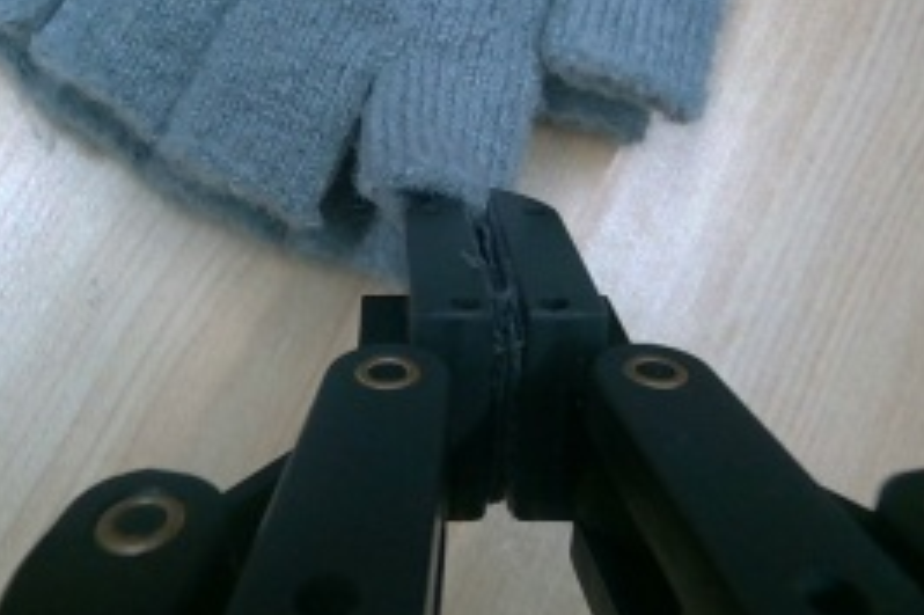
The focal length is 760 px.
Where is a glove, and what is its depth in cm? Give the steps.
Location: (303, 12)
Edges: (5, 48), (710, 48)
Apparent size = 710 − 5 = 705 px
True size ≈ 11.7 cm
Distance = focal length × true size ÷ apparent size = 760 × 11.7 ÷ 705 = 12.6 cm
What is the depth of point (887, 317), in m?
0.139
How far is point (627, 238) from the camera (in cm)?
13.5
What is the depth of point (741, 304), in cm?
13.6
